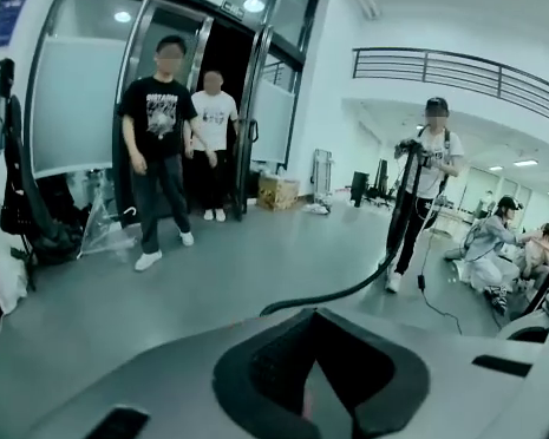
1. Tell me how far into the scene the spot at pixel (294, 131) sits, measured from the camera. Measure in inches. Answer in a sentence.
The distance from the camera to the spot at pixel (294, 131) is 119.8 inches.
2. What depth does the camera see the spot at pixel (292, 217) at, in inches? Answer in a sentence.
The range from the camera to the spot at pixel (292, 217) is 103.2 inches.
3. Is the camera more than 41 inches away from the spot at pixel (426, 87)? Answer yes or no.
Yes
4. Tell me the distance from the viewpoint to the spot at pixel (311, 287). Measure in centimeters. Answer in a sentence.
Seen from the camera, the spot at pixel (311, 287) lies at a depth of 126.9 centimeters.
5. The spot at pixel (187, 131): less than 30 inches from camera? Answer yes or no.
No
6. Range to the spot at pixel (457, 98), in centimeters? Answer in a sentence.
From the viewpoint of this photo, the spot at pixel (457, 98) is 176.9 centimeters away.
